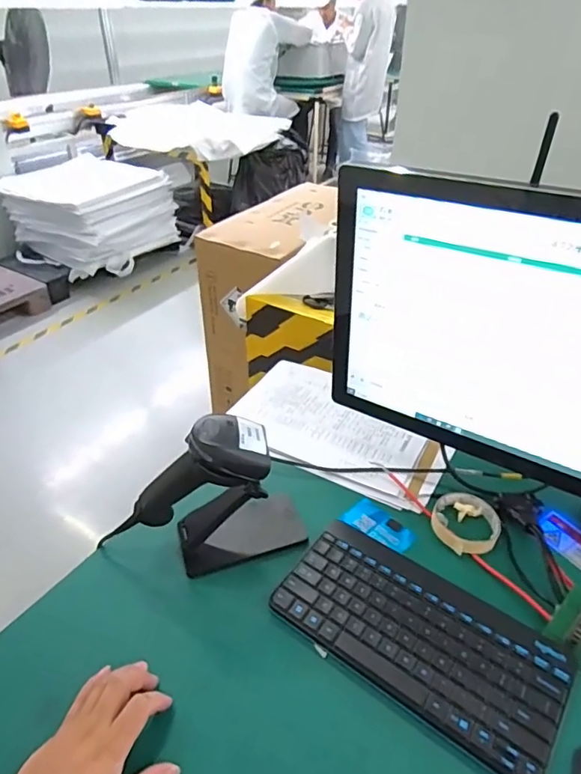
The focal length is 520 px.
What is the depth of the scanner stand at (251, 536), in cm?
61.5
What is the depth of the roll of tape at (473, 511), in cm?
64.1
